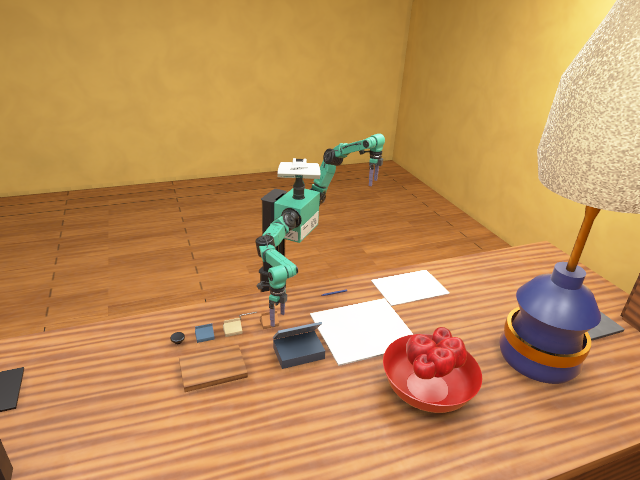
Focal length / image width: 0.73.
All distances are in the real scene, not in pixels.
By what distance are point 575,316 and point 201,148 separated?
505.4 cm

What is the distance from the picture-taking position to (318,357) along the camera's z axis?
209.6 cm

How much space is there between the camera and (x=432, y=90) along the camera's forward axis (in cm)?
594.8

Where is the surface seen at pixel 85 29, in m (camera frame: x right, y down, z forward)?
(-2.461, -2.209, 4.973)

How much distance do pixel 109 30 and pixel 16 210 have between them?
2202 millimetres

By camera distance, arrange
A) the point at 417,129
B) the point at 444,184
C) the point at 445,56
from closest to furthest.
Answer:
the point at 445,56, the point at 444,184, the point at 417,129

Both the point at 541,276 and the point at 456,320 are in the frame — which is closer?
the point at 541,276

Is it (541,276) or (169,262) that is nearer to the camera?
(541,276)

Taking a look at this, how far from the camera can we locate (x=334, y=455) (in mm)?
1700

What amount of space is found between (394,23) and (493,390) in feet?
17.661

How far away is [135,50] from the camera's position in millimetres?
5231

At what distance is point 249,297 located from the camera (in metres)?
2.481

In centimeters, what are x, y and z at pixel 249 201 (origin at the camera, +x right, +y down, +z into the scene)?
(-84.3, -46.1, 566.9)

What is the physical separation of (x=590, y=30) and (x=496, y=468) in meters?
3.652

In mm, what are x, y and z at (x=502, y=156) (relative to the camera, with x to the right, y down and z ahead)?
(1911, -874, 4963)

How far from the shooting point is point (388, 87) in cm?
654.6

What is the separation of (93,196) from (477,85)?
456.2 cm

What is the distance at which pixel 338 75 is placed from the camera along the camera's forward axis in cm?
620.5

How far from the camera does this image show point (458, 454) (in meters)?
1.727

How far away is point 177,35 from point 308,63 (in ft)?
5.260

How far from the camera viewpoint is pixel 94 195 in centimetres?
561.4

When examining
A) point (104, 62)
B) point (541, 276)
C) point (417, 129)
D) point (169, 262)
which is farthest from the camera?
point (417, 129)

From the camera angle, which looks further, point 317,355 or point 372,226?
point 372,226
